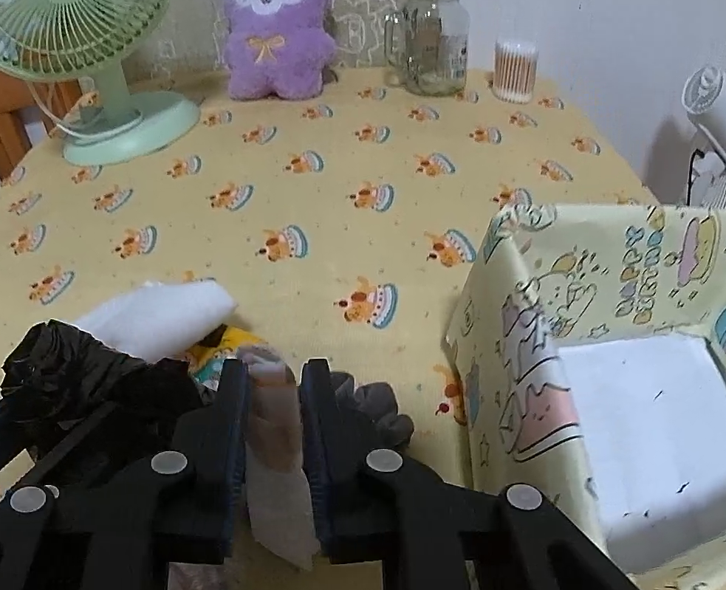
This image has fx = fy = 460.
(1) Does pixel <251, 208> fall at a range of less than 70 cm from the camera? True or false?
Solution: True
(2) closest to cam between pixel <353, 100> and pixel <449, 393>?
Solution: That would be pixel <449, 393>.
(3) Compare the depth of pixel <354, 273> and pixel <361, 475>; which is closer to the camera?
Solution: That would be pixel <361, 475>.
